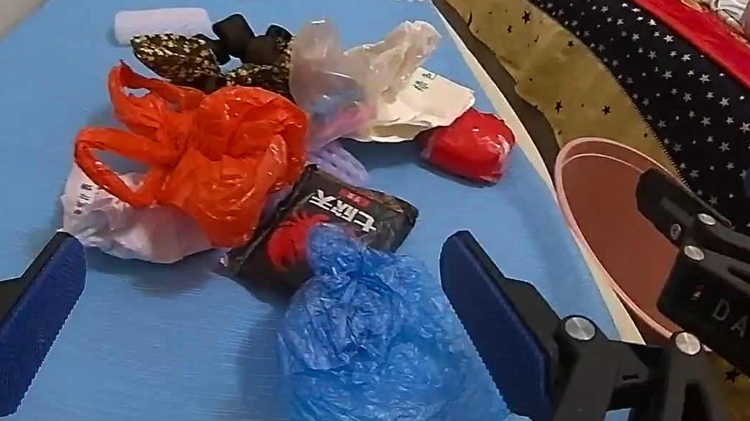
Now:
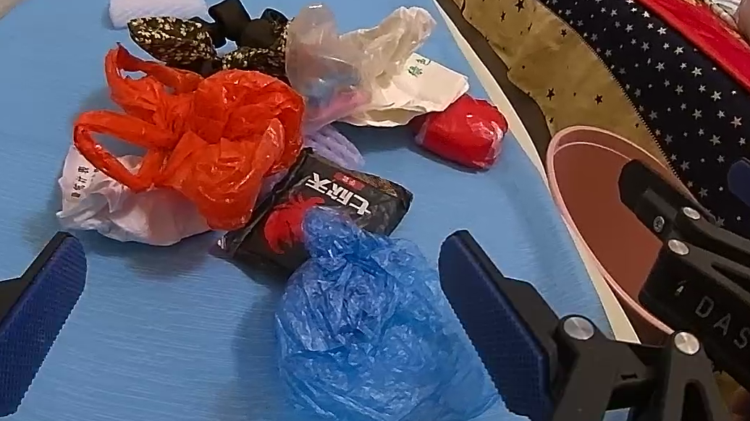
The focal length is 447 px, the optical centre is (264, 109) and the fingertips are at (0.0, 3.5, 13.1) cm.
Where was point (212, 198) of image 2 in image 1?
[214, 216]
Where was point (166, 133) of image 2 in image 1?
[168, 150]
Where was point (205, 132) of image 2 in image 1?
[208, 148]
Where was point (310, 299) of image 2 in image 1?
[313, 317]
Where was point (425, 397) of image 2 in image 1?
[431, 415]
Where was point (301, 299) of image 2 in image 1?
[304, 317]
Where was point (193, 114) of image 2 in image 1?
[196, 131]
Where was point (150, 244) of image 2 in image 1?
[152, 261]
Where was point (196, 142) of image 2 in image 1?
[198, 159]
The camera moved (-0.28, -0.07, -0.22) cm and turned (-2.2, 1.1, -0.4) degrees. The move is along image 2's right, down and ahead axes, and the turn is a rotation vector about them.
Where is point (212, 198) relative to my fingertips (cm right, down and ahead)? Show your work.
In image 1: (214, 216)
Lens distortion: small
Without the rotation = (214, 216) rotated by (2.2, -1.1, 0.4) degrees = (205, 198)
Shift in x = 205 - 212 = -7 px, too small to triangulate
Estimated depth: about 16.9 cm
Right of the camera = (x - centre x) * depth / focal length = (212 - 264) * 16.9 / 447 = -2.0 cm
Down from the camera = (y - centre y) * depth / focal length = (198 - 109) * 16.9 / 447 = 3.4 cm
Offset = (right, down, depth) - fingertips = (-2.0, 3.4, 16.9) - (0.0, 3.5, 13.1) = (-2.0, -0.1, 3.8) cm
Between the fingers? no
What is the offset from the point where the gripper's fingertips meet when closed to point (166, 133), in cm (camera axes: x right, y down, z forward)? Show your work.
In image 1: (168, 150)
Lens distortion: small
Without the rotation = (168, 150) rotated by (2.2, -1.1, 0.4) degrees = (159, 132)
Shift in x = 159 - 166 = -7 px, too small to triangulate
Estimated depth: about 21.2 cm
Right of the camera = (x - centre x) * depth / focal length = (166 - 264) * 21.2 / 447 = -4.6 cm
Down from the camera = (y - centre y) * depth / focal length = (133 - 109) * 21.2 / 447 = 1.1 cm
Offset = (right, down, depth) - fingertips = (-4.6, 1.1, 21.2) - (0.0, 3.5, 13.1) = (-4.6, -2.4, 8.1) cm
Between the fingers? no
